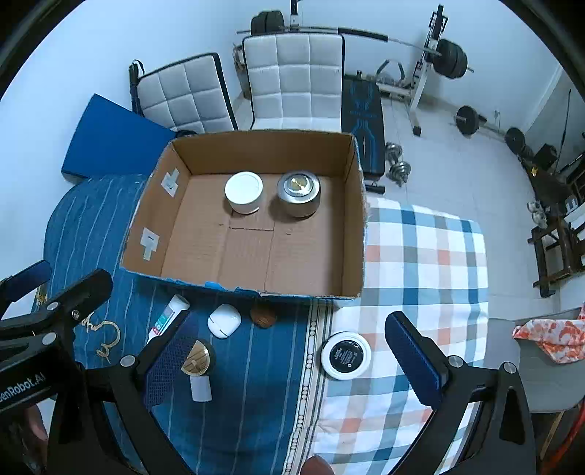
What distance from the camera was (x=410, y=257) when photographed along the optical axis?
0.35m

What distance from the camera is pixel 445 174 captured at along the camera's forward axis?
48.42 inches

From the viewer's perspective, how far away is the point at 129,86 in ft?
1.78

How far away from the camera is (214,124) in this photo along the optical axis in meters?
0.79

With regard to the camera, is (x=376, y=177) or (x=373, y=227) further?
(x=376, y=177)

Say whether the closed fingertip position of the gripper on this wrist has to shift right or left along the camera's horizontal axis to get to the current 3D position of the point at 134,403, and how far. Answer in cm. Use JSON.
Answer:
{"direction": "left", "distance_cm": 4.9}

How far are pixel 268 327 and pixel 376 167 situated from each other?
111.1 centimetres

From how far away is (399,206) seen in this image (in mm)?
379

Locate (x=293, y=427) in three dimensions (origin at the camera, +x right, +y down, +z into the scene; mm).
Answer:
(3, 279, 268)

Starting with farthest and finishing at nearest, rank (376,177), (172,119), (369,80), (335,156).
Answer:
(369,80)
(376,177)
(172,119)
(335,156)

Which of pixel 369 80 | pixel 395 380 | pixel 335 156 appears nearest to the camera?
pixel 395 380

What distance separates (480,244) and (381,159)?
94.9cm

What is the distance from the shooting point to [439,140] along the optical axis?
4.414 feet

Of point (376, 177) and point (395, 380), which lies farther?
point (376, 177)

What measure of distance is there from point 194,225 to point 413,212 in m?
0.41

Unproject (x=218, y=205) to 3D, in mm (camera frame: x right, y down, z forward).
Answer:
(-135, -79, 399)

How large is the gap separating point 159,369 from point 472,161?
2.07 m

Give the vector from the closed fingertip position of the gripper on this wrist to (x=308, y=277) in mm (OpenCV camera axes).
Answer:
(24, 9, 216)

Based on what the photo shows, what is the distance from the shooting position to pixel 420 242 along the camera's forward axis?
1.159 feet

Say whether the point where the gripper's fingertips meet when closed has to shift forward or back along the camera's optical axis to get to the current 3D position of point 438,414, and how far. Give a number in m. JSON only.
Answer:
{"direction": "back", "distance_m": 0.088}

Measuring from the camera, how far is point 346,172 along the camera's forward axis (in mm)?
370

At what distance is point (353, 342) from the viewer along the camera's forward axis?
0.958ft

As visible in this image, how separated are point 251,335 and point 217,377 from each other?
0.305 ft

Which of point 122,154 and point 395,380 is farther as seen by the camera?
point 122,154

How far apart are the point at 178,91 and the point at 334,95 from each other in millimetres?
628

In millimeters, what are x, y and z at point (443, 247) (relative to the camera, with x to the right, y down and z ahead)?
(279, -1, 346)

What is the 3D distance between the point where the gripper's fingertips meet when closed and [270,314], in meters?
0.20
